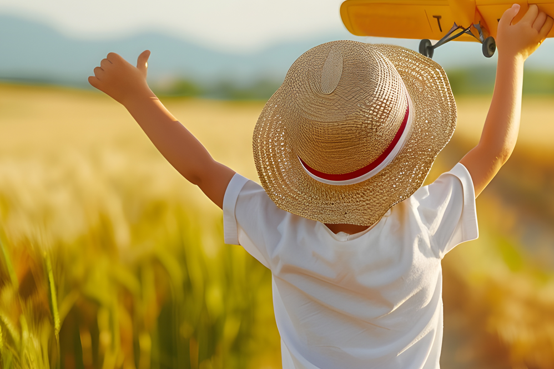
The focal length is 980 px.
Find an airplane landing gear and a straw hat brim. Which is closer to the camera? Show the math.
Airplane landing gear: pixel (456, 33), depth ≈ 147.8 cm
Straw hat brim: pixel (378, 186), depth ≈ 131.0 cm
Comparison: 131.0 < 147.8
Closer to the camera: straw hat brim
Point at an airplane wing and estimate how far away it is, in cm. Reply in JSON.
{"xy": [446, 16], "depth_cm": 150.2}
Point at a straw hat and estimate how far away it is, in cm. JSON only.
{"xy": [353, 130], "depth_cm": 124.8}
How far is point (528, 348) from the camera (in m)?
1.603
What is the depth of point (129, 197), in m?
1.972
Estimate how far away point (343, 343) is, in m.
1.392
